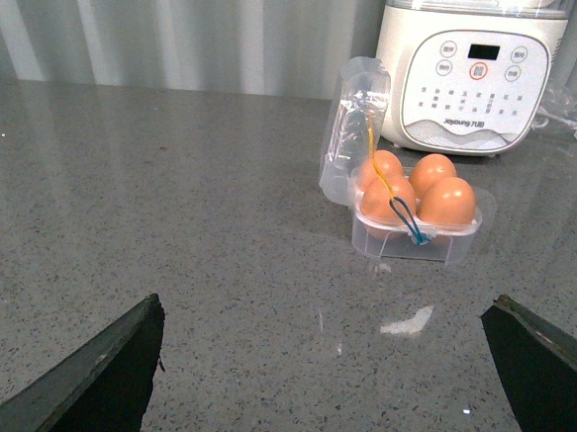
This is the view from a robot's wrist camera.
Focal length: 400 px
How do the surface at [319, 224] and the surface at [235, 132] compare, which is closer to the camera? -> the surface at [319, 224]
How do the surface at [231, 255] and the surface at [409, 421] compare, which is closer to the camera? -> the surface at [409, 421]
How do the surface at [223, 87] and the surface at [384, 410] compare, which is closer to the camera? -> the surface at [384, 410]
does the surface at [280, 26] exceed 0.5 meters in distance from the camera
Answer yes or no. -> yes
